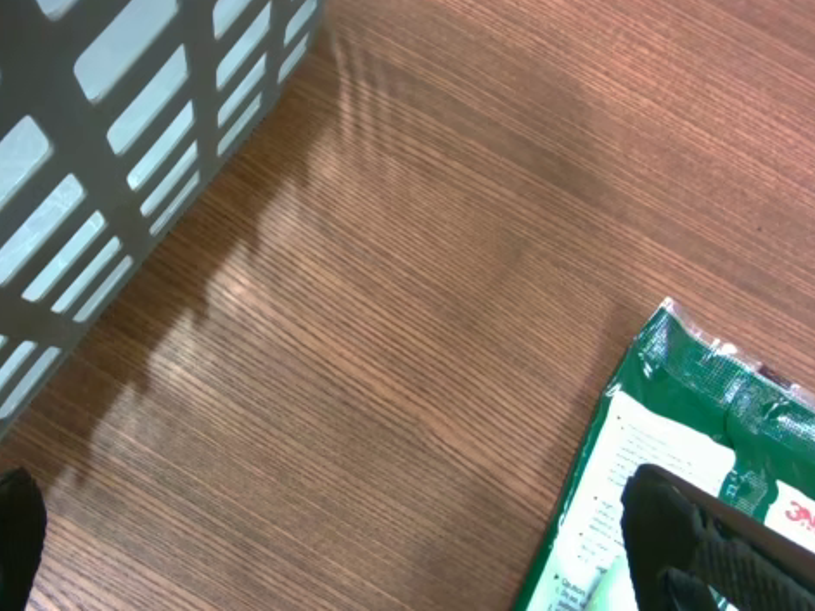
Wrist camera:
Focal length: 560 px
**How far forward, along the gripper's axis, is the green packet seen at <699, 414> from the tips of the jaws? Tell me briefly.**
The green packet seen at <699, 414>: 11.7 centimetres.

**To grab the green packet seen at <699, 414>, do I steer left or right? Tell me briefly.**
Should be right.

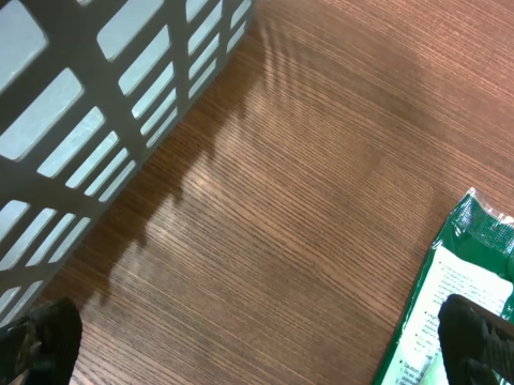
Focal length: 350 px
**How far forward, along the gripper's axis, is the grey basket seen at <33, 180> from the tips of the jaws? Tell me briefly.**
The grey basket seen at <33, 180>: 2.0 centimetres.

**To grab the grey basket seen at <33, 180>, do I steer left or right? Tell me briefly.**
Should be left.

